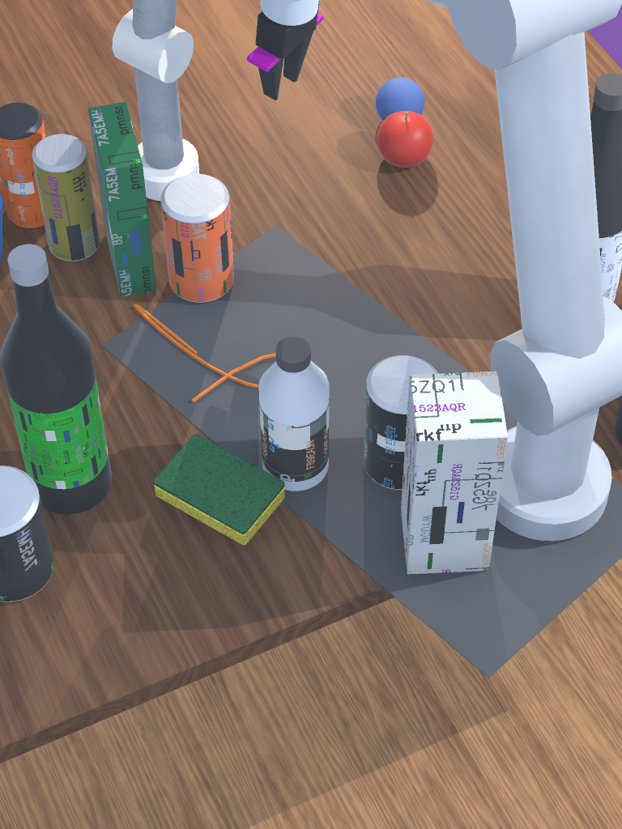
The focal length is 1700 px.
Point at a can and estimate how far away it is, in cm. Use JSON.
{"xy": [198, 237], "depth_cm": 163.2}
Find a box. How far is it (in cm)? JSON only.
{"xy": [123, 197], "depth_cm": 161.1}
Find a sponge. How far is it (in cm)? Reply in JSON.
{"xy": [219, 489], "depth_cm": 153.9}
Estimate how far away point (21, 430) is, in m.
1.47
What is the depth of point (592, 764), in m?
2.17
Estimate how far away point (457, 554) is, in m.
1.49
